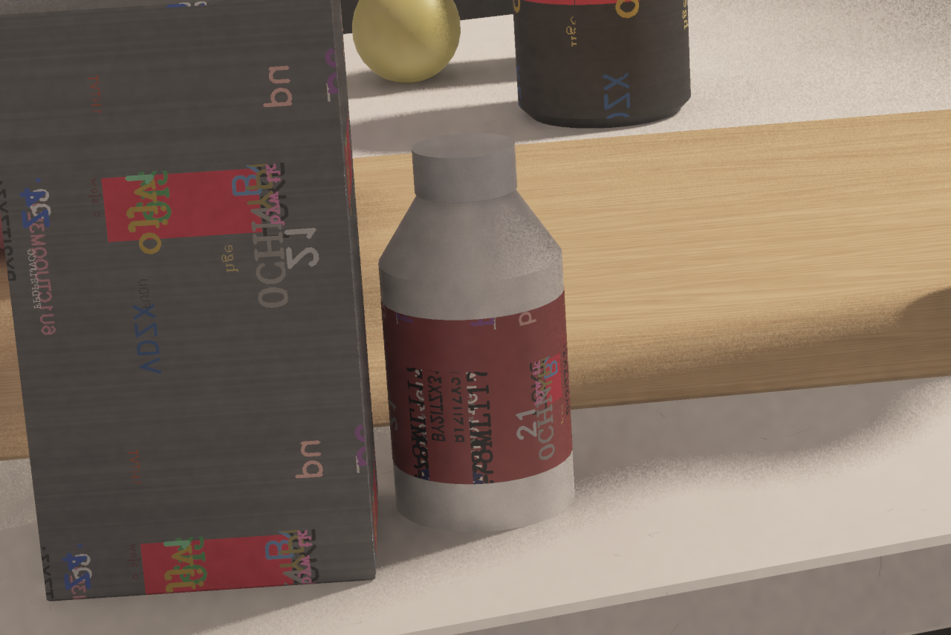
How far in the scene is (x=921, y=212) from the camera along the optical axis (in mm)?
1046

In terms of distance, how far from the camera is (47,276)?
69.2cm

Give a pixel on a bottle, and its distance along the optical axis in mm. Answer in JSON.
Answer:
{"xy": [475, 346], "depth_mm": 734}

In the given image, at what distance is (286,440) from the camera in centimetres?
70.8

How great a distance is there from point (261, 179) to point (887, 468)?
221 mm

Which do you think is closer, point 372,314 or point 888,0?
point 372,314

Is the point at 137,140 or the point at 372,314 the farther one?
the point at 372,314

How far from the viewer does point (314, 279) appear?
69.5 centimetres

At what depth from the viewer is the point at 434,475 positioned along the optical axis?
75.0 centimetres

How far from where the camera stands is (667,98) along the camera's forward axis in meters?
1.225

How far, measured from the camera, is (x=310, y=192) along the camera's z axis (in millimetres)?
687

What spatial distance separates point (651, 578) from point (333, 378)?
0.104 metres

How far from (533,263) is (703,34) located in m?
0.709

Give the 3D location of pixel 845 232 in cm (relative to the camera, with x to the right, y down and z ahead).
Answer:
(14.7, -3.4, 102.5)

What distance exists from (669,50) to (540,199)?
0.156 m

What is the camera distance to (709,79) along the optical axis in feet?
4.307

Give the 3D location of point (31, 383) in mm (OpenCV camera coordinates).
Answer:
(-121, 18, 701)

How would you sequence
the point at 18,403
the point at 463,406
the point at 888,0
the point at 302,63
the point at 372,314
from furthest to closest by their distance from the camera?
the point at 888,0, the point at 372,314, the point at 18,403, the point at 463,406, the point at 302,63
